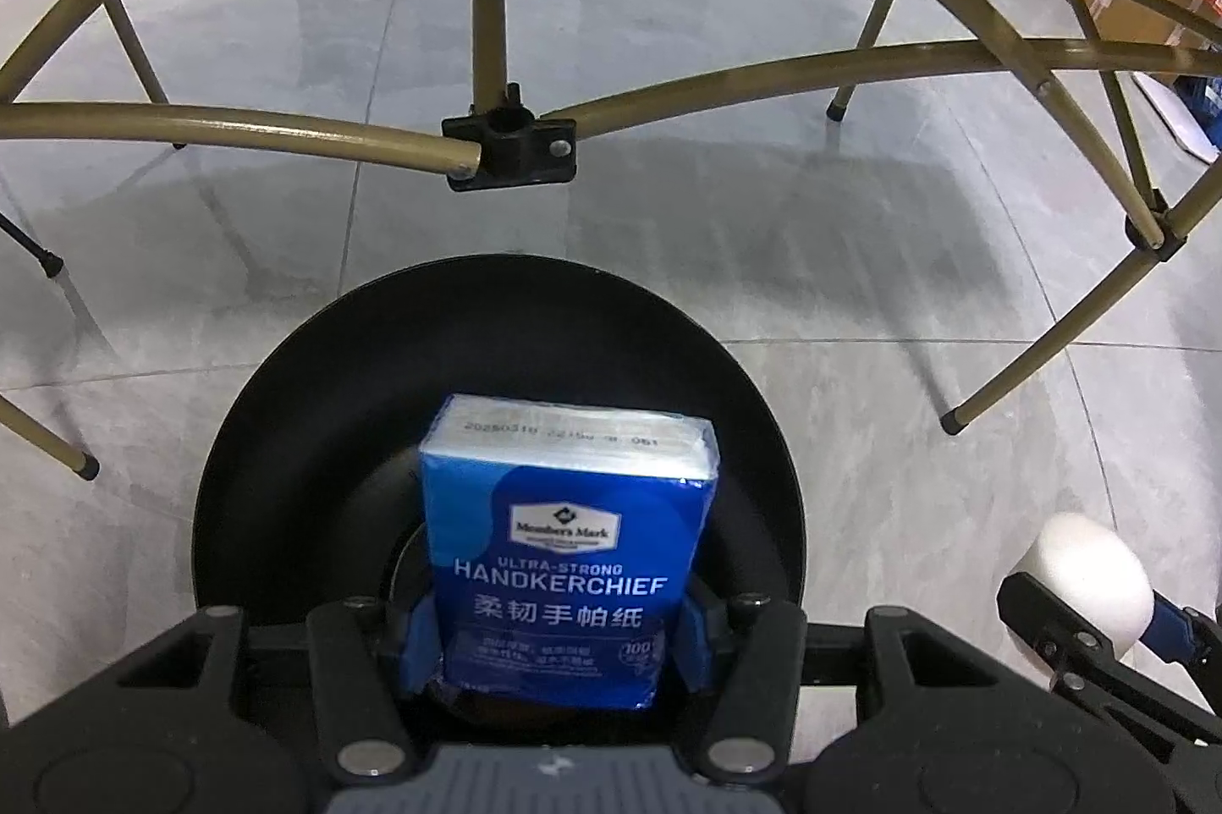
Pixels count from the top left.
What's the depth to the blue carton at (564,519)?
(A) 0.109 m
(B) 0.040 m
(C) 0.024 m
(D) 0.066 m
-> (A)
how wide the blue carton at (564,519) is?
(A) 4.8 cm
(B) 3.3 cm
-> (A)
